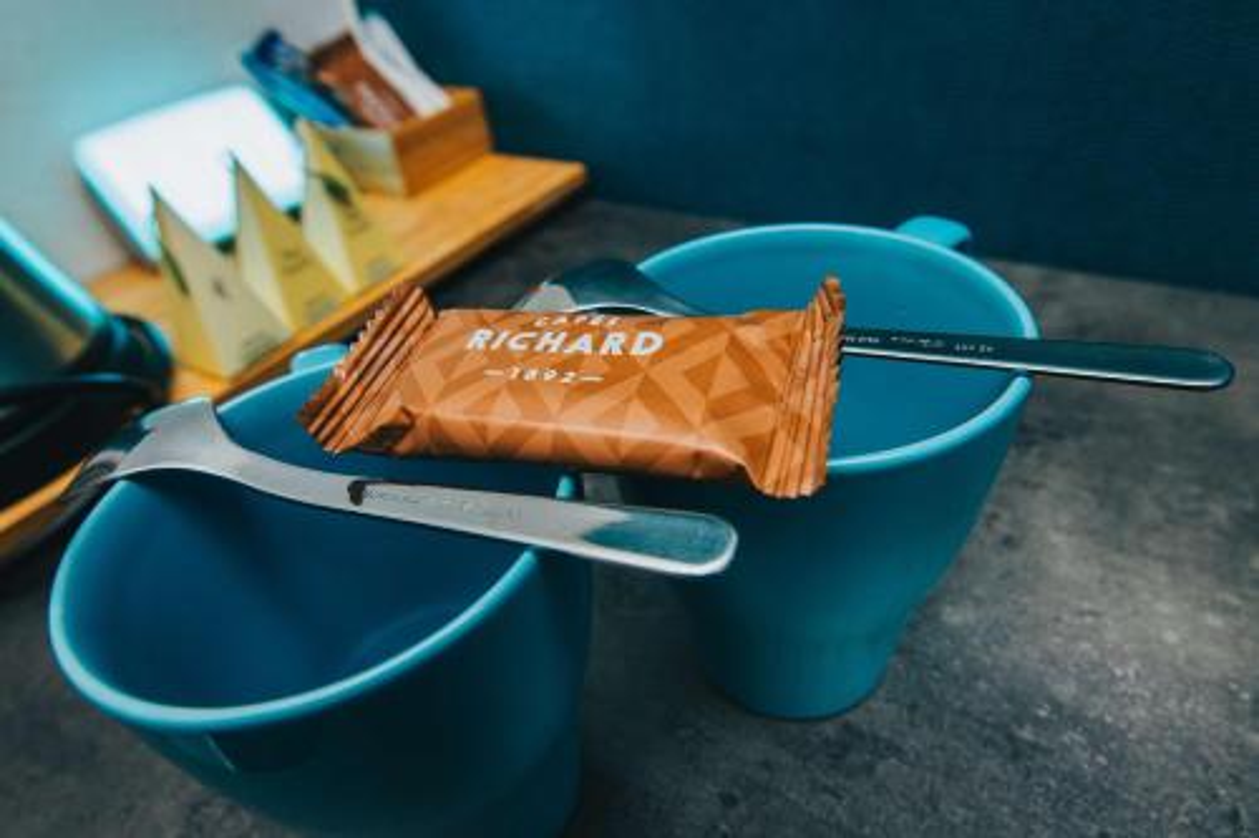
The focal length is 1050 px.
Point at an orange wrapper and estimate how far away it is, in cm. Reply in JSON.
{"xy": [592, 391], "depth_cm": 17.9}
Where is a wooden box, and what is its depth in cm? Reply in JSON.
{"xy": [414, 147], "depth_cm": 49.3}
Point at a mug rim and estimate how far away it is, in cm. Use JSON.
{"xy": [275, 705], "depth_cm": 15.0}
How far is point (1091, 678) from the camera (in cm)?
25.1
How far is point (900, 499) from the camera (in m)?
0.176
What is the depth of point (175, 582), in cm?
20.0
